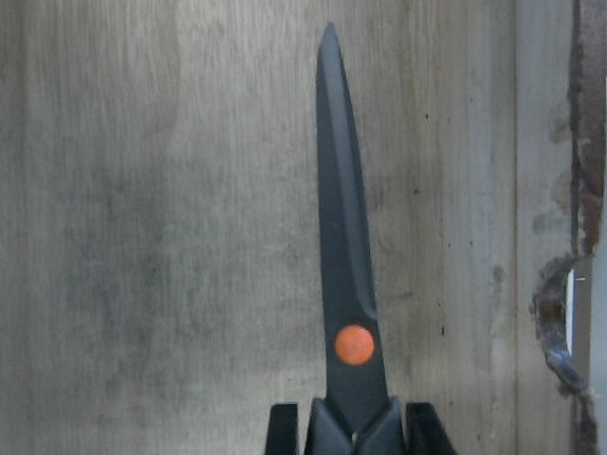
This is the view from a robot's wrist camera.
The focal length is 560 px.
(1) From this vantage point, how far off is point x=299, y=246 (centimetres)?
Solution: Somewhere near 21.7 cm.
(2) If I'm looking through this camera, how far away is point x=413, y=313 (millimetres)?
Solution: Estimated at 230 mm.
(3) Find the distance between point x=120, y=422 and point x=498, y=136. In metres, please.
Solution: Looks like 0.169 m.
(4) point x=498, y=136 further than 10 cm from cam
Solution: Yep
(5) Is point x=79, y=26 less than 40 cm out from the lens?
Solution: Yep
